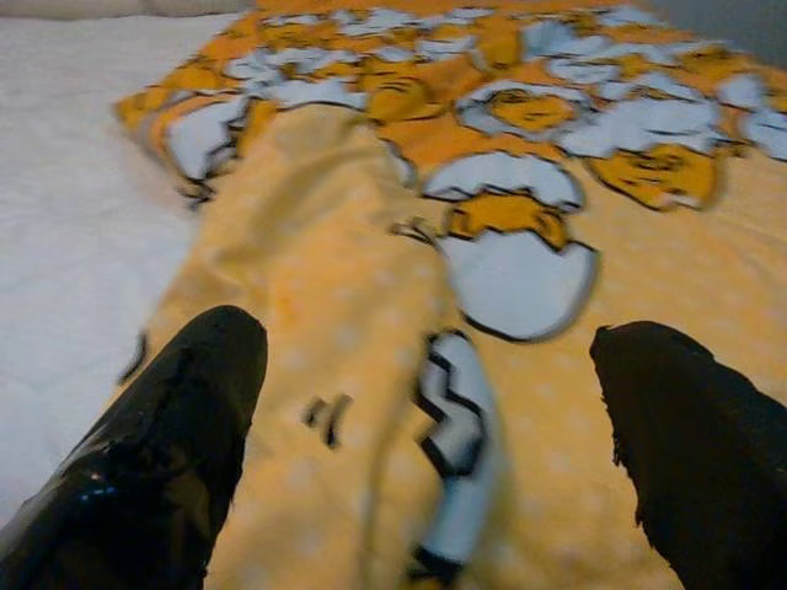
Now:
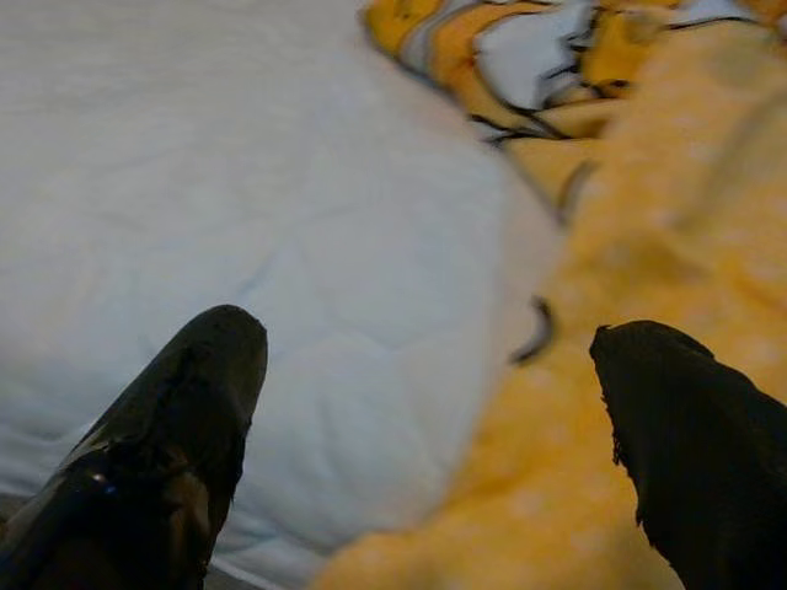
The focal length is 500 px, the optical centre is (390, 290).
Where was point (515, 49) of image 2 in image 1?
[194, 132]
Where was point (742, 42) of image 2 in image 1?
[319, 119]
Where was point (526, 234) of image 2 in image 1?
hidden
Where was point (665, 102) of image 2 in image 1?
[249, 167]
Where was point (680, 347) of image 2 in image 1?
on the gripper
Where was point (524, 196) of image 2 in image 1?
hidden
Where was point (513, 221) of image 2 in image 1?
hidden
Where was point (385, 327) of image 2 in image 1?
[41, 372]
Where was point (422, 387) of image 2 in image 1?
[59, 418]
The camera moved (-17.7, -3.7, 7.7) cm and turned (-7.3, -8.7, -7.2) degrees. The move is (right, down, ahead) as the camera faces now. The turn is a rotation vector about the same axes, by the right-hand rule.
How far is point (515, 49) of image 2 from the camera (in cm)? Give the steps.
In image 1: (194, 132)
Lens distortion: small
Without the rotation = (194, 132) rotated by (7.3, 8.7, 7.2) degrees = (295, 48)
Disparity in x = 295 − 515 = -220 px
Pixels from centre = 295 − 390 = -95 px
Depth = (focal length × move right − pixels from centre × move ahead) ÷ disparity = (500 × (-17.7) − (-95) × 7.7) ÷ (-220) = (-8850 − (-731.5)) ÷ (-220) = -8118.5 ÷ (-220) = 36.9 cm
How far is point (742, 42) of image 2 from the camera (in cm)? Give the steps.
In image 1: (319, 119)
Lens distortion: small
Without the rotation = (319, 119) rotated by (7.3, 8.7, 7.2) degrees = (421, 43)
Disparity in x = 421 − 742 = -321 px
Pixels from centre = 421 − 390 = 31 px
Depth = (focal length × move right − pixels from centre × move ahead) ÷ disparity = (500 × (-17.7) − 31 × 7.7) ÷ (-321) = (-8850 − 238.7) ÷ (-321) = -9088.7 ÷ (-321) = 28.3 cm
